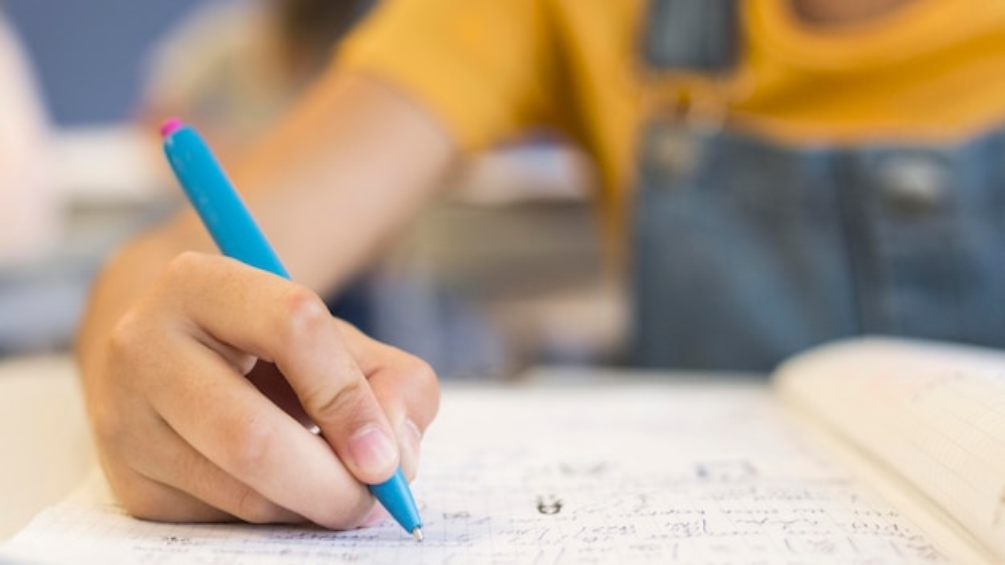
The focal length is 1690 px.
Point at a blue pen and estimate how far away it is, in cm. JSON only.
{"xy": [254, 254], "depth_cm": 44.8}
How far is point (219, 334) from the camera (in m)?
0.421
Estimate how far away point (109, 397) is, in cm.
43.6
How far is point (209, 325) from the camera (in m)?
0.421
